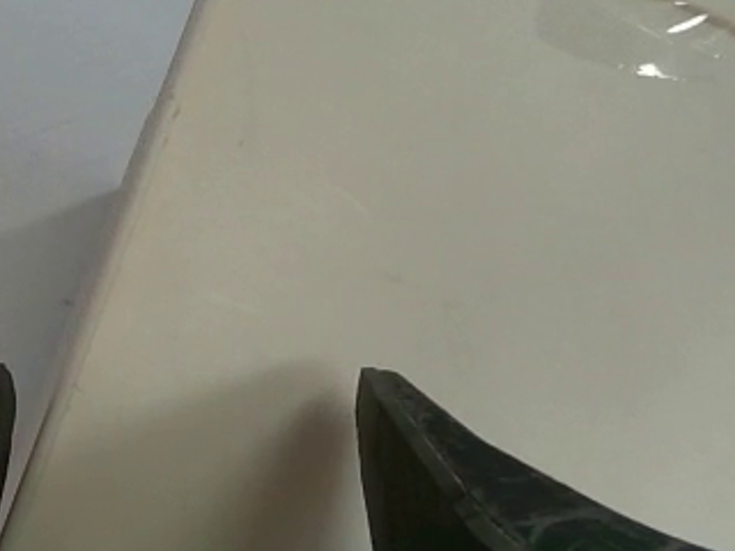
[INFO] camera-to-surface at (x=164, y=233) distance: 149 mm.
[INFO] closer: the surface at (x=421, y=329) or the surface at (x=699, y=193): The surface at (x=421, y=329).
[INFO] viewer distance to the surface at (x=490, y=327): 171 mm.
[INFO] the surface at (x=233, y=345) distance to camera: 149 mm.
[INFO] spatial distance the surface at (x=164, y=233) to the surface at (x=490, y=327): 62 mm.
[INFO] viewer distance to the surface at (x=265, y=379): 150 mm.
